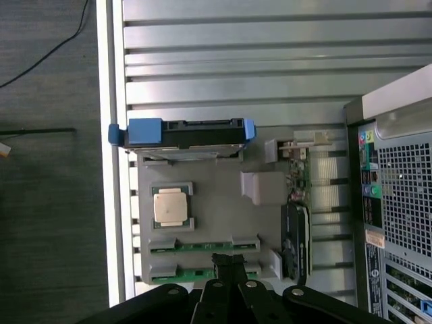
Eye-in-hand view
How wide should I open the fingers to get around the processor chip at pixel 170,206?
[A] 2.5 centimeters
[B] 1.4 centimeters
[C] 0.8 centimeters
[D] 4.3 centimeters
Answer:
[D]
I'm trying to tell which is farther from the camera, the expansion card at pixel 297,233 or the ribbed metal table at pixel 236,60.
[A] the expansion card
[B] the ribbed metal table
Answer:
[B]
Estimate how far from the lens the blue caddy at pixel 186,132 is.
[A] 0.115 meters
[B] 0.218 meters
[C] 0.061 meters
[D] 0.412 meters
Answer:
[B]
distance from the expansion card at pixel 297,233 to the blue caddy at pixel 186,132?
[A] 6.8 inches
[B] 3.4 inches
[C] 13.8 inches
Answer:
[A]
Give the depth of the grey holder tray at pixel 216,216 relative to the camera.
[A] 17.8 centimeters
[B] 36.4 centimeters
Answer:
[B]
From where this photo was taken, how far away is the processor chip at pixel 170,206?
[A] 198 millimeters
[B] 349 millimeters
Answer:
[B]
